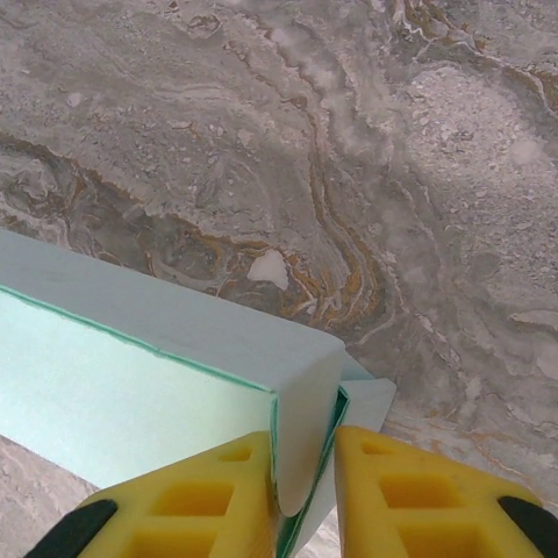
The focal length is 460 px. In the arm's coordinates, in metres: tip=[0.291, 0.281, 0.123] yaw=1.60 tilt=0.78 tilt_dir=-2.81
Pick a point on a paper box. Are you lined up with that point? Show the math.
Paper box: at (102, 349)
Going straight down, the gripper lands at: (307, 451)
Offset right in the image ≈ -0.044 m
Offset up in the image ≈ 0.022 m
Image right, in the arm's axes = (cos(yaw), sin(yaw)) = (cos(1.60), sin(1.60)) = (-0.029, 1.000)
Image up, in the arm's axes = (-sin(yaw), cos(yaw)) = (-1.000, -0.029)
Move = offset right × image right + offset up × image up = -0.044 × (-0.029, 1.000) + 0.022 × (-1.000, -0.029) = (-0.021, -0.045) m
Target = tip + move = (0.291, 0.281) + (-0.021, -0.045) = (0.270, 0.236) m
Length of the move = √((-0.021)² + (-0.045)²) = 0.050 m
Lined up (within 0.02 m)? 0.050 ≥ 0.02, so no
